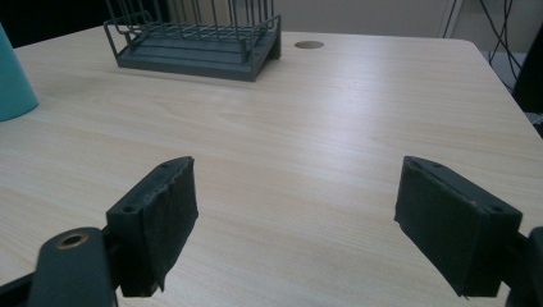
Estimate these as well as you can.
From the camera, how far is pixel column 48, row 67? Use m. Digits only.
0.468
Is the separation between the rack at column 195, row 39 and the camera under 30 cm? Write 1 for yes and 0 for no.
0
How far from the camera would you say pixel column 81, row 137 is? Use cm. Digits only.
28.4
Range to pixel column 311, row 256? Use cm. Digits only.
16.6
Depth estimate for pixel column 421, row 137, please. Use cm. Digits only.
26.4
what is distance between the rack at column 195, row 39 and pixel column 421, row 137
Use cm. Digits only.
36.7
